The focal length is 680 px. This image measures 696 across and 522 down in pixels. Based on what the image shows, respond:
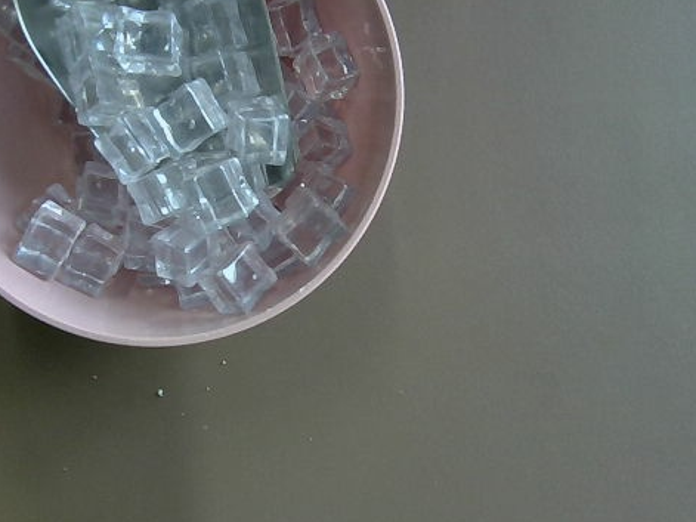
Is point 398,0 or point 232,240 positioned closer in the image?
point 232,240

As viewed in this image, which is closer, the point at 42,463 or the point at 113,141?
the point at 113,141

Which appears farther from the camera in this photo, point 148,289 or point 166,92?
point 148,289

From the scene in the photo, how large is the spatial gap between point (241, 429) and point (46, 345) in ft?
0.373

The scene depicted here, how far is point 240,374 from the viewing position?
363mm

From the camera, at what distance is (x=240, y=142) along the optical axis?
28.0cm

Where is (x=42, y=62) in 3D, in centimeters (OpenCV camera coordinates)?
(-12.5, -8.1, 27.2)

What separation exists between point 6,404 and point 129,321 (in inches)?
4.80

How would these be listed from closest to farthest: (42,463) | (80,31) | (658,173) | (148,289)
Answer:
(80,31) → (148,289) → (42,463) → (658,173)

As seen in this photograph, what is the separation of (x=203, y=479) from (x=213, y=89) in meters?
0.205

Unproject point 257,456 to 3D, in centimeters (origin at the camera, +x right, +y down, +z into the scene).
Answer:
(-4.8, 10.4, 36.2)

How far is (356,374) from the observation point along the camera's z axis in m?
0.367

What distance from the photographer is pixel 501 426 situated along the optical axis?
373mm

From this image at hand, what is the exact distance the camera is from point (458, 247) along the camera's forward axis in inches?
14.71

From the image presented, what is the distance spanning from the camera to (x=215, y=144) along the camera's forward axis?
280mm

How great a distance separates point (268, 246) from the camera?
294mm

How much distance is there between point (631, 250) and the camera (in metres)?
0.381

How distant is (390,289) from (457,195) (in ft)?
0.203

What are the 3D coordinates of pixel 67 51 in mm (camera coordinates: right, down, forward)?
(-116, -87, 277)

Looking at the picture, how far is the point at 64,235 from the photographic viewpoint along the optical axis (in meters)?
0.294

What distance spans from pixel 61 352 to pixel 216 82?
0.575ft

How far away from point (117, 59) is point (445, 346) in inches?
8.57

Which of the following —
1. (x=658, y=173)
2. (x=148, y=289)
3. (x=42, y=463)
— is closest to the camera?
(x=148, y=289)
